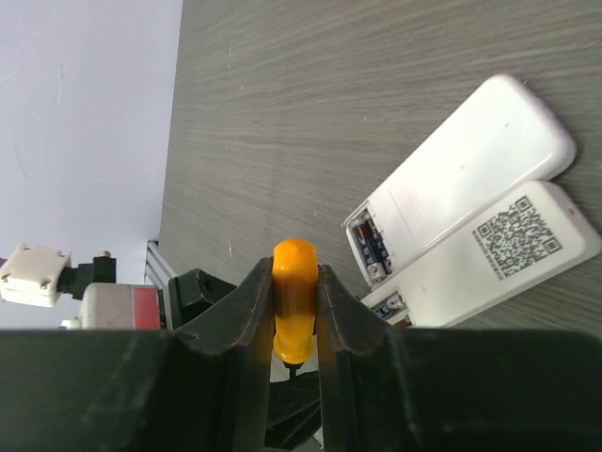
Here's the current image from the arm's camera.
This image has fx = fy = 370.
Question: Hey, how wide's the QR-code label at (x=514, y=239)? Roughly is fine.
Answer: Approx. 3 cm

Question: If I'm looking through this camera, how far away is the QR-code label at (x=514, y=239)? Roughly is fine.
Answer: Approx. 15 cm

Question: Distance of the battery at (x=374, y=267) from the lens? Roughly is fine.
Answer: Approx. 23 cm

